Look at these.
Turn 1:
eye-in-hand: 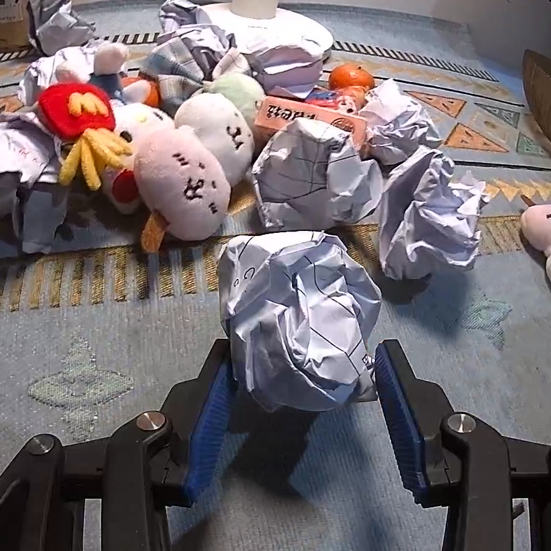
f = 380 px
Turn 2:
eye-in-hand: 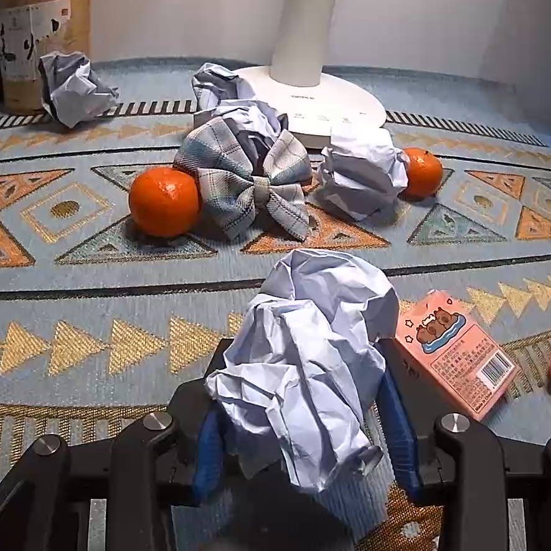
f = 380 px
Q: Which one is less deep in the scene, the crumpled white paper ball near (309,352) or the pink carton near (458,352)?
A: the crumpled white paper ball
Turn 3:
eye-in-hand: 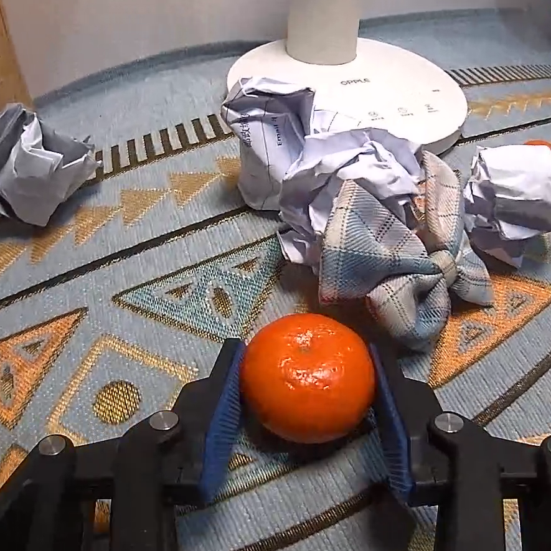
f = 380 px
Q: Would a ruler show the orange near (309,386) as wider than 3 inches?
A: nope
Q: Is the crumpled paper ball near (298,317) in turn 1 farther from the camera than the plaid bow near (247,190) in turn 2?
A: nope
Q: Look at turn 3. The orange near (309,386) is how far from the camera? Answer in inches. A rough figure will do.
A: 4 inches
